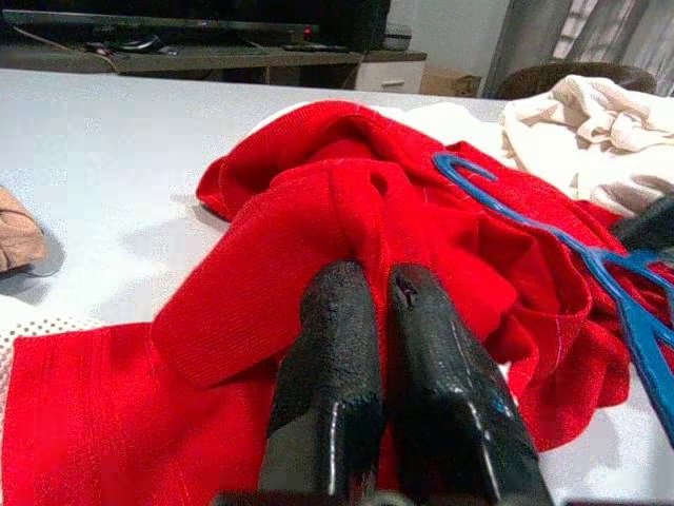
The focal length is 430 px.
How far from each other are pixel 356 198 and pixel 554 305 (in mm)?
89

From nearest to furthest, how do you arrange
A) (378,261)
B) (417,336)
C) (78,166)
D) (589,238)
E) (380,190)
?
(417,336) < (378,261) < (380,190) < (589,238) < (78,166)

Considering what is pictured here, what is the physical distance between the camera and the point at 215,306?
0.12 metres

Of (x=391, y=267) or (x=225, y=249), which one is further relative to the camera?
(x=225, y=249)

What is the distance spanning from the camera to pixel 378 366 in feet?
0.21

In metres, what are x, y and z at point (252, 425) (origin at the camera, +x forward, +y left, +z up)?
(0.121, 0.025, -0.048)

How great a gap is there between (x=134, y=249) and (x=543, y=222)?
0.20 metres

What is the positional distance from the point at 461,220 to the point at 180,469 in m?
0.12

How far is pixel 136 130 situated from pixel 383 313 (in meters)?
0.38

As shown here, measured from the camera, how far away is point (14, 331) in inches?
5.69

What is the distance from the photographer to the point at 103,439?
0.11m

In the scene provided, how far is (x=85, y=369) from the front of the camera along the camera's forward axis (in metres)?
0.13

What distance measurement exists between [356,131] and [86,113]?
1.187 ft

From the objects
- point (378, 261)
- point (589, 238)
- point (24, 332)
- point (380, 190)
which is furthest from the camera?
point (589, 238)

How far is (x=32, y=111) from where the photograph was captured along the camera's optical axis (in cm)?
40.1

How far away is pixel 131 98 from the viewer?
483 millimetres

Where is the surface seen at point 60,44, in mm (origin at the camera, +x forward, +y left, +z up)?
(1105, 726, 538)

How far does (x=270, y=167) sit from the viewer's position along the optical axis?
0.625 feet

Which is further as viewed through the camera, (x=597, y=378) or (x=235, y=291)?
(x=597, y=378)

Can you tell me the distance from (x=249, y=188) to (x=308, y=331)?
150 mm

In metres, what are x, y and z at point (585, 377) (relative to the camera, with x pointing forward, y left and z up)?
(0.151, -0.086, -0.044)

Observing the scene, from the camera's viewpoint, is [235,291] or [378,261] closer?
[378,261]

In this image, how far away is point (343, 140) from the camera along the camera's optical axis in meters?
0.17
